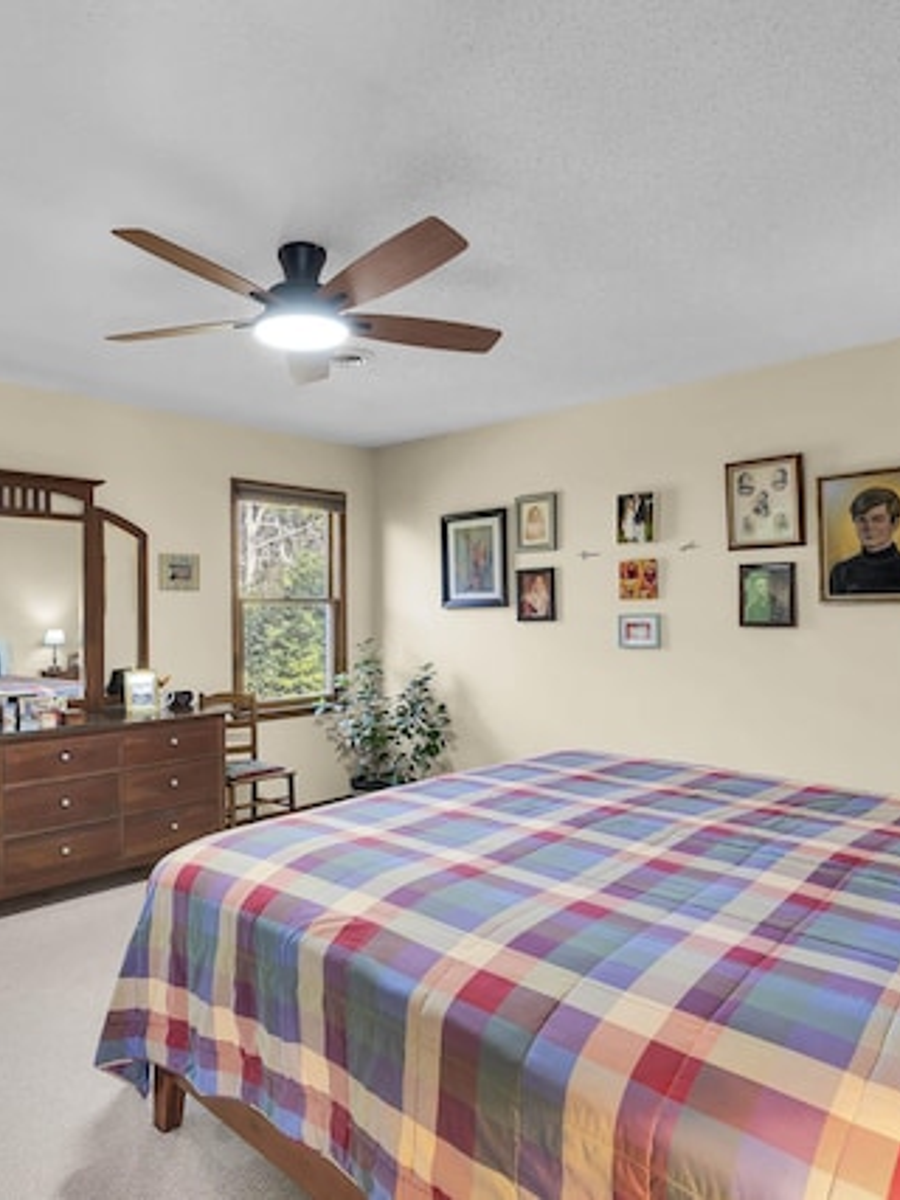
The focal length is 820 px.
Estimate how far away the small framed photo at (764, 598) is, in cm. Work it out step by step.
Opposite edges: (768, 562), (768, 628)
Actual span ~ 31.8 cm
Apparent span = 628 - 562 = 66 px
Depth = focal length * actual span / apparent span = 820 * 31.8 / 66 = 395.1 cm
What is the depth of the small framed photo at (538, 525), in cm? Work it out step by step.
Opposite edges: (535, 493), (535, 551)
Actual span ~ 34.9 cm
Apparent span = 551 - 493 = 58 px
Depth = focal length * actual span / apparent span = 820 * 34.9 / 58 = 493.4 cm
